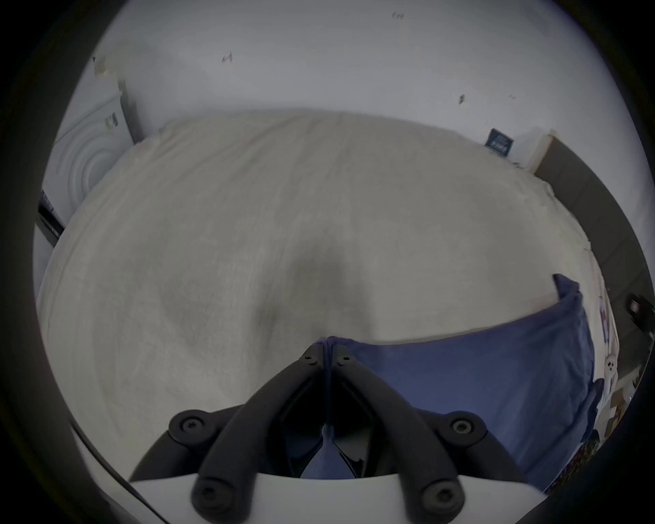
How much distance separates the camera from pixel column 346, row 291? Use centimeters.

Around 17.3 centimeters.

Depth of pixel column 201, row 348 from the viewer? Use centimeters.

Around 13.4 centimeters.

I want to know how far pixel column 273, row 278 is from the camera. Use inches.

Around 6.9 inches.

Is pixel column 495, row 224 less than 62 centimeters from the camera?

Yes.

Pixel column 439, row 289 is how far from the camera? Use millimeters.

Around 179 millimeters.

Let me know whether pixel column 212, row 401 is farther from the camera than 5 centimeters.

Yes.

